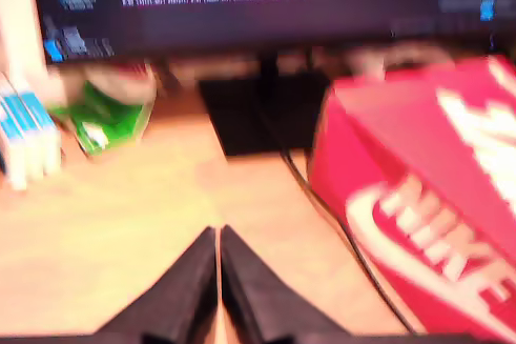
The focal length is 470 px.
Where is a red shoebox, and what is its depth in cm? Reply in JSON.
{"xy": [431, 194], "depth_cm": 35.9}
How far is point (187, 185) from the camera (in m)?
0.514
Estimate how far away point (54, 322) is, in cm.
38.3
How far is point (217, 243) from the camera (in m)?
0.120
